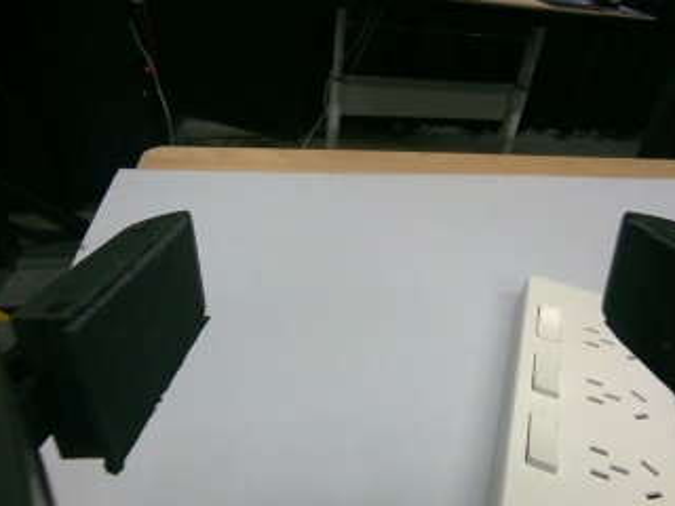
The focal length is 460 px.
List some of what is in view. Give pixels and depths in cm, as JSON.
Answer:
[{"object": "strip", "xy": [581, 412], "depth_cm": 23.2}]

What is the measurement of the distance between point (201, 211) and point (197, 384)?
188mm

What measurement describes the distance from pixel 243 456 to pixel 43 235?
1640 mm

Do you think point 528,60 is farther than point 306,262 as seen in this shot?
Yes

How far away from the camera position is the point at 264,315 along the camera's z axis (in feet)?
1.02

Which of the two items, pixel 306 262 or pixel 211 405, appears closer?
pixel 211 405

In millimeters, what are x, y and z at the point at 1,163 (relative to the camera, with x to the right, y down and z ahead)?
(-942, -252, 1353)

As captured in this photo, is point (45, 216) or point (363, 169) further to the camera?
point (45, 216)

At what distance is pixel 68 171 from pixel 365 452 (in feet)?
5.58

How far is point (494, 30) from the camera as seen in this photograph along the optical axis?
2.00m

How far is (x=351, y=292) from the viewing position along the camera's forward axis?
13.24 inches

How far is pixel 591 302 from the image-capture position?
0.31m

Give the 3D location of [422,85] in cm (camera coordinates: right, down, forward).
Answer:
(35.6, -69.5, 187.5)

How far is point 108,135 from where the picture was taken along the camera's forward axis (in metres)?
1.61

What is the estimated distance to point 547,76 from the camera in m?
2.40

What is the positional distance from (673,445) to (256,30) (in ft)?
6.52

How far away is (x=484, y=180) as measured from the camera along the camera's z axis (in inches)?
19.95

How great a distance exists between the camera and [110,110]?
1571 mm
